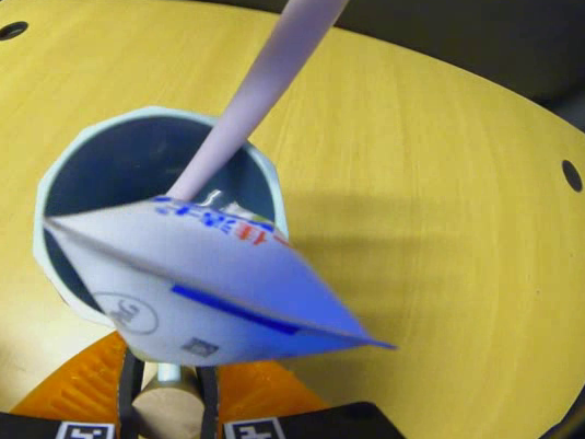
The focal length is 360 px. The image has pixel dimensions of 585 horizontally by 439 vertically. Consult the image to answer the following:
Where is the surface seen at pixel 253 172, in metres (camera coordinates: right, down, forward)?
(-0.013, -0.017, 0.112)

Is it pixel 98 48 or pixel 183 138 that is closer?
pixel 183 138

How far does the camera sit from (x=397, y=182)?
9.88 inches

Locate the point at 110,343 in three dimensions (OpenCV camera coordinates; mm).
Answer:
(-60, 52, 106)

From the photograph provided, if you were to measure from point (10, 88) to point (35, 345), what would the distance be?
0.834 ft

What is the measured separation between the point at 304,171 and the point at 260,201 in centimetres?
13.3

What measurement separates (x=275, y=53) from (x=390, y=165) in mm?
195

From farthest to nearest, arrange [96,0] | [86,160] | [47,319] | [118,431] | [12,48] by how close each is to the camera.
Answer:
[96,0] > [12,48] > [47,319] > [86,160] > [118,431]

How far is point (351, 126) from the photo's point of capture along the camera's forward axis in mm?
267

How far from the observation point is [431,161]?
27.0cm

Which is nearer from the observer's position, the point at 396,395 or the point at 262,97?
the point at 262,97

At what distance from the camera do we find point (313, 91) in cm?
27.7

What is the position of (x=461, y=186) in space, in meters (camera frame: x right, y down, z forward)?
(0.144, -0.024, 0.266)

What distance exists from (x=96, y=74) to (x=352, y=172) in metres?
0.230

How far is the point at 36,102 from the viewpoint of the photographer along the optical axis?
214mm

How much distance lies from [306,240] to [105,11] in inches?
14.00

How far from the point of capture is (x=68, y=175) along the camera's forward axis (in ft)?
0.295

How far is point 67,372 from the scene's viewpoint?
8.4cm

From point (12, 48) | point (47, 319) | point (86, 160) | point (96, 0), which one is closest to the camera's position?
point (86, 160)

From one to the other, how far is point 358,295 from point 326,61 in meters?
0.234

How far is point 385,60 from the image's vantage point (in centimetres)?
32.7

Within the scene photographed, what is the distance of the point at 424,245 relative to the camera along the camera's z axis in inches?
9.26

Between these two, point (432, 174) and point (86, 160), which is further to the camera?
point (432, 174)
